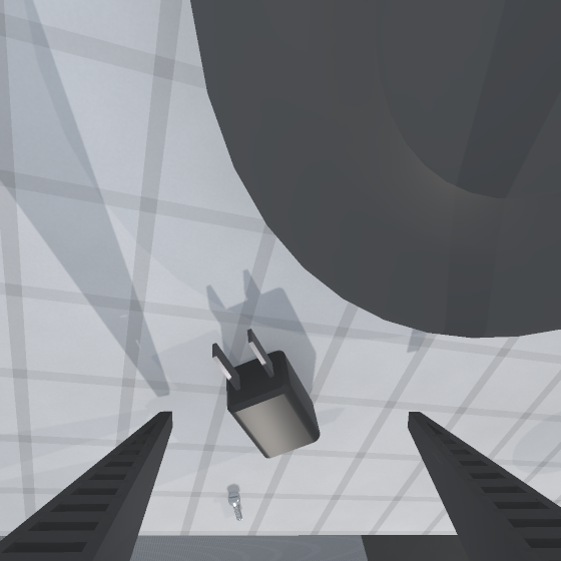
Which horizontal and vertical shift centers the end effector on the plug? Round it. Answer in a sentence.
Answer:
The in-plane displacement between the gripper axis and the plug amounts to 1 centimetre to the left and 2 centimetres up.
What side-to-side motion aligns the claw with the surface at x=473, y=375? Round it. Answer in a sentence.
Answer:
To line the gripper up with the surface at x=473, y=375, it needs to move 8 centimetres to the right.
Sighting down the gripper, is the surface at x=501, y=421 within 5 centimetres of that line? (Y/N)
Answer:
N
